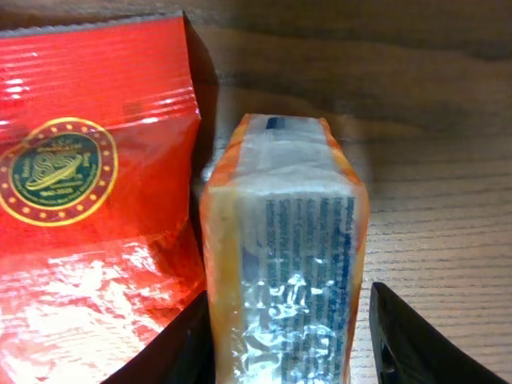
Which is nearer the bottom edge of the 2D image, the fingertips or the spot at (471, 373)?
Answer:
the spot at (471, 373)
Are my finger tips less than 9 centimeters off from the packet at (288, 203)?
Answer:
yes
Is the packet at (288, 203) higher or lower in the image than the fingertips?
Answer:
higher
